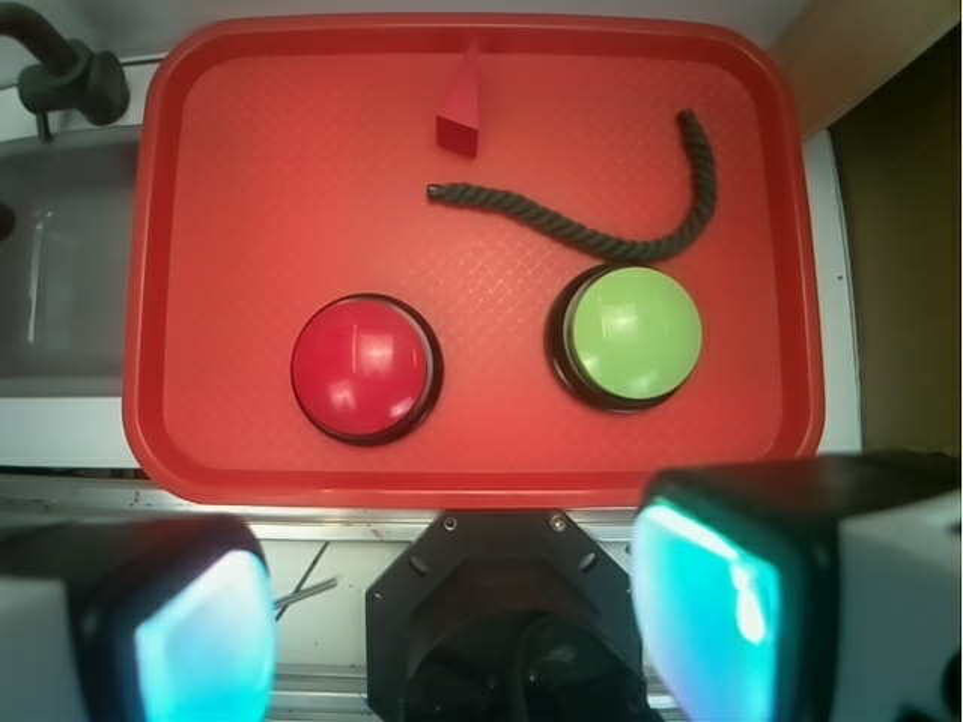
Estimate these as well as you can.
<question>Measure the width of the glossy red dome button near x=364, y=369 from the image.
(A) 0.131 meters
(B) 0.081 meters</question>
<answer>(B)</answer>
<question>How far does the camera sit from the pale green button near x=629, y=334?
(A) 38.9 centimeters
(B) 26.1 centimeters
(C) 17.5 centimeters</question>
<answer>(B)</answer>
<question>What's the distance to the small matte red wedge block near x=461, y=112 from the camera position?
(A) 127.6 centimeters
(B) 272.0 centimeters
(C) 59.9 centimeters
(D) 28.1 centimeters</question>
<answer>(D)</answer>
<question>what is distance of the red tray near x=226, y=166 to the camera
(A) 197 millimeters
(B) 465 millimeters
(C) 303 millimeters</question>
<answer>(C)</answer>
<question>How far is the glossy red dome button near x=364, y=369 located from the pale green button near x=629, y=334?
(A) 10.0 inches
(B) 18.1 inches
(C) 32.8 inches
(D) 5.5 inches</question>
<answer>(D)</answer>
